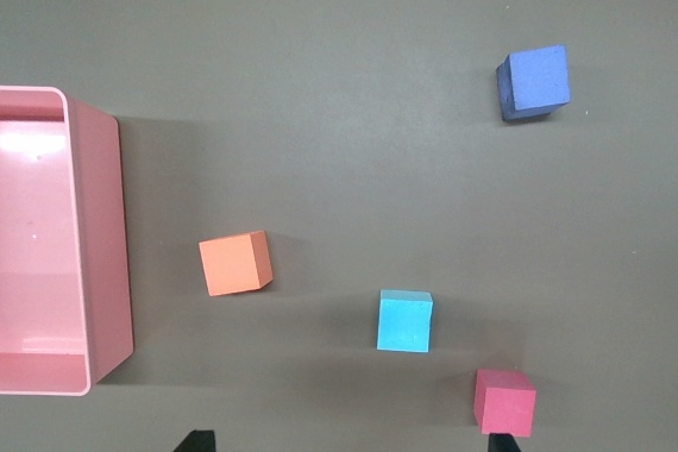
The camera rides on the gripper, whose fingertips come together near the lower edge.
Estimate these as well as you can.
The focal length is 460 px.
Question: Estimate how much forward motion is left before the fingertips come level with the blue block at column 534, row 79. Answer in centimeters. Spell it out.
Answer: Thirty-four centimetres.

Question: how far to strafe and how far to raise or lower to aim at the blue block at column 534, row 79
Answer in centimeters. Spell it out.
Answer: Seventeen centimetres right; twenty-three centimetres up.

